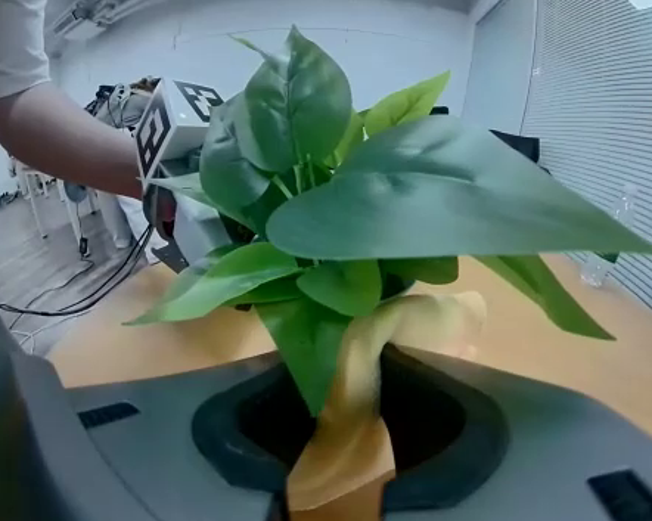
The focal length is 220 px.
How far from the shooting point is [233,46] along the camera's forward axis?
196.7 cm

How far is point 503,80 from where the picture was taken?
3.330ft

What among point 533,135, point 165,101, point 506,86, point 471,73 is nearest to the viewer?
point 165,101

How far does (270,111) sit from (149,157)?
115mm

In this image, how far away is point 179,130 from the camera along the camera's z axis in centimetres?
11.8

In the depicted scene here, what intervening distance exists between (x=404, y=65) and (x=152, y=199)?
275.5 cm

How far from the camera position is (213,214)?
12.7 centimetres

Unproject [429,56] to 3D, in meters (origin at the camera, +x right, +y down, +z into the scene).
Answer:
(1.064, -2.158, 1.641)

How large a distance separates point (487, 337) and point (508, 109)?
5.675ft

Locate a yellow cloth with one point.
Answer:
(345, 446)

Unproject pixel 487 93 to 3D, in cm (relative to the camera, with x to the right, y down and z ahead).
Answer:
(133.1, -137.5, 126.4)

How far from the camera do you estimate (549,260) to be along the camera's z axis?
15.37 inches

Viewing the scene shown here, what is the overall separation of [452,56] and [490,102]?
0.968 meters

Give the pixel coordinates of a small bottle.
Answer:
[595,263]

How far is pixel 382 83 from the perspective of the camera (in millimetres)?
1910

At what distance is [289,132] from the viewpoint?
8.9cm

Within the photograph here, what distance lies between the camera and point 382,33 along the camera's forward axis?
1.640m

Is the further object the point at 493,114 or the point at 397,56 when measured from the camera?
the point at 397,56

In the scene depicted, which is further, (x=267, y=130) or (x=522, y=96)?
(x=522, y=96)
